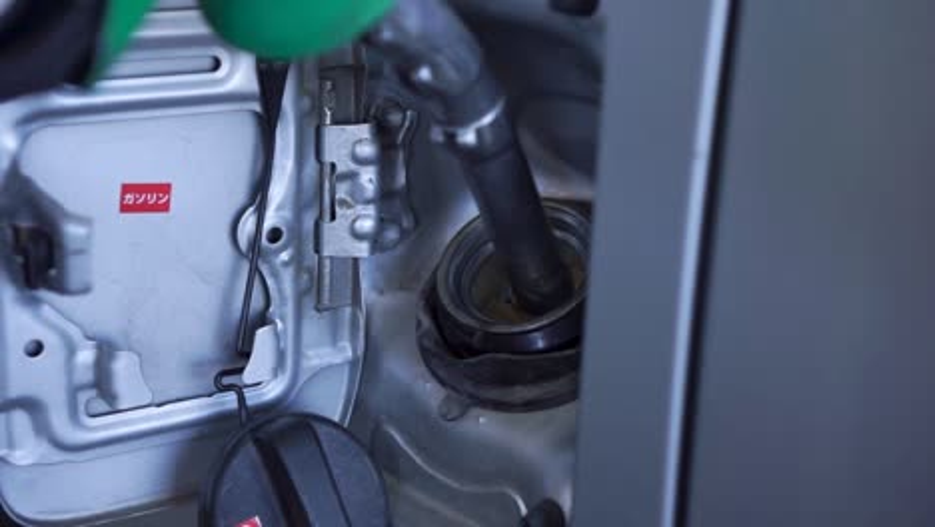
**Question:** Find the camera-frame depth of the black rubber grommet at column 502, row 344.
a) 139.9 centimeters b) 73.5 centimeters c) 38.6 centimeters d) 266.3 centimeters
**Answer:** b

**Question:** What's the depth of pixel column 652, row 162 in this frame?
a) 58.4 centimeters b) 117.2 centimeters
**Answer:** a

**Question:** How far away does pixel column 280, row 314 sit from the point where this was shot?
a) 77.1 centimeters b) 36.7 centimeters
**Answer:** a

